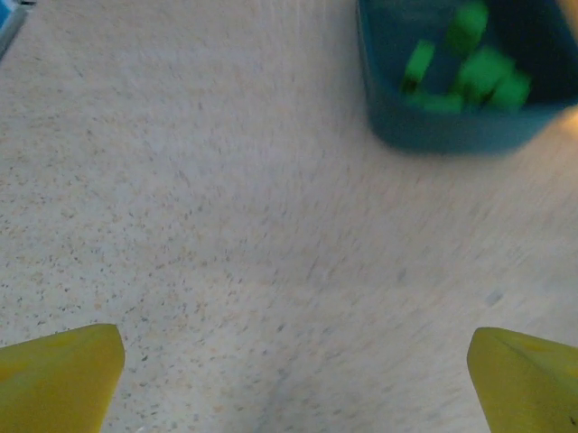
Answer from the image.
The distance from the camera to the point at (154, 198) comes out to 287 millimetres.
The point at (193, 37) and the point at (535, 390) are 412 millimetres apart.
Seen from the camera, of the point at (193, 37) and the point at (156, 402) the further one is the point at (193, 37).
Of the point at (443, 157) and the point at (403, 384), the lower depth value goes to the point at (403, 384).
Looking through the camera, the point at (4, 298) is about 251 millimetres away.
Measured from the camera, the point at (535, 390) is 69 millimetres away.
